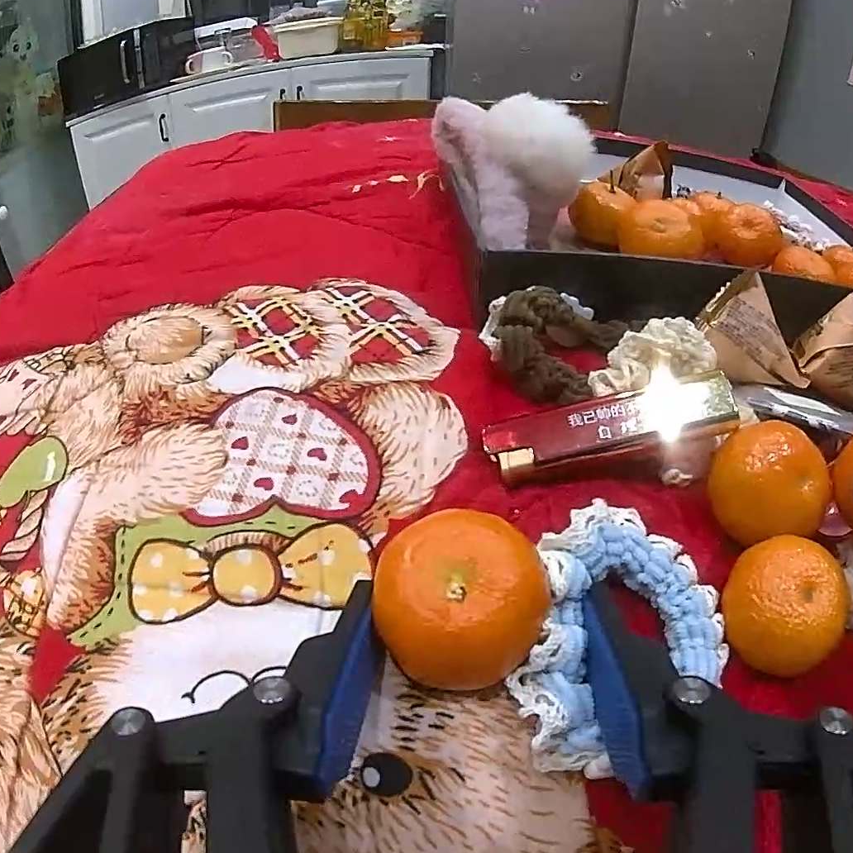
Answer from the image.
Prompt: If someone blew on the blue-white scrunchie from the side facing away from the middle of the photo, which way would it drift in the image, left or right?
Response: left

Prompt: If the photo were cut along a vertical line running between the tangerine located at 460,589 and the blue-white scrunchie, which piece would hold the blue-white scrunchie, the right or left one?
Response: right

